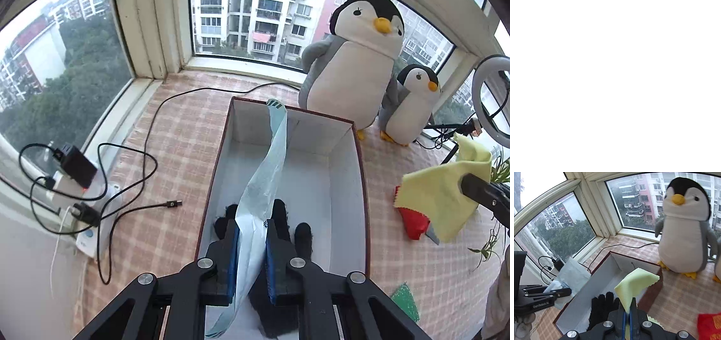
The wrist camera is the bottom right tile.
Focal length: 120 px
Question: How far back is point (580, 330) relative to the yellow cloth located at (634, 285), as seen by the camera in inches?
Answer: 8.2 inches

Question: How far back is point (575, 207) relative to point (666, 233), as seen by the camera in inches?
Answer: 8.4 inches

Question: How far back is point (573, 201) relative to point (682, 286), as seen by the camera in inches?
Answer: 7.5 inches

Question: How far back is point (551, 197) relative to point (671, 237), as seen by the camera in inches?
Answer: 3.5 inches

Question: Based on this photo, what's the distance between point (575, 207) and point (671, 237) in inches?
Answer: 18.8 inches

Question: Point (666, 233) to the yellow cloth located at (634, 285), how far in inches?
Answer: 10.1 inches

